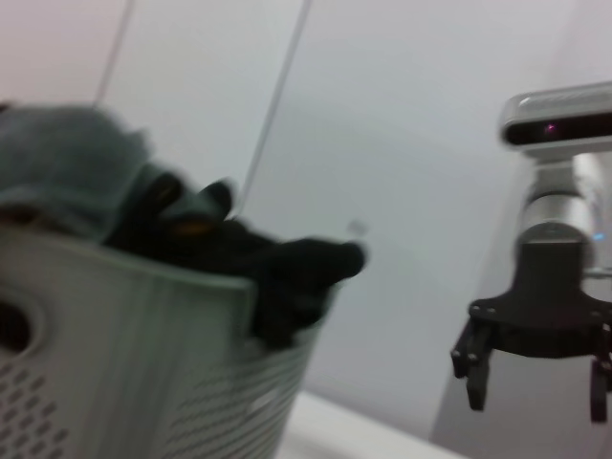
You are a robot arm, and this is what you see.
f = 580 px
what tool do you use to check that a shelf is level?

A spirit level

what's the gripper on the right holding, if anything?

Nothing, it's empty

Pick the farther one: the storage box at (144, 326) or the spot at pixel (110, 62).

the spot at pixel (110, 62)

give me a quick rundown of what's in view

A light grey perforated basket on the left holds a pile of grey and black cloth items. On the right is a robot arm with a black two-fingered gripper and a camera-like bar mounted above it. Behind them is a pale panelled wall, and the image is tilted and a bit blurry.

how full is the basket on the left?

Full, heaped above the rim

